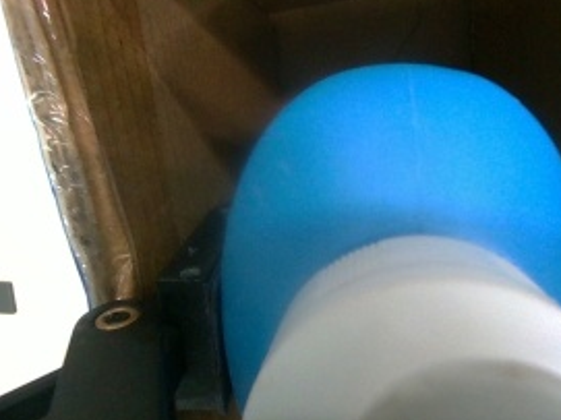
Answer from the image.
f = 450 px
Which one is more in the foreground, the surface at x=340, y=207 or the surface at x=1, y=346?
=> Should be the surface at x=340, y=207.
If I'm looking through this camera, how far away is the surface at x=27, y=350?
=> Close to 12.8 inches.
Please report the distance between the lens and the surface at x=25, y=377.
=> Depth: 13.0 inches.
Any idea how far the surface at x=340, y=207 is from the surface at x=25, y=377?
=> Around 13.3 inches, point to point.
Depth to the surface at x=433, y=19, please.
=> Roughly 8.4 inches from the viewpoint.
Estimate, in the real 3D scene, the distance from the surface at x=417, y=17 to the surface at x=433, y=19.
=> Around 0.3 inches, point to point.
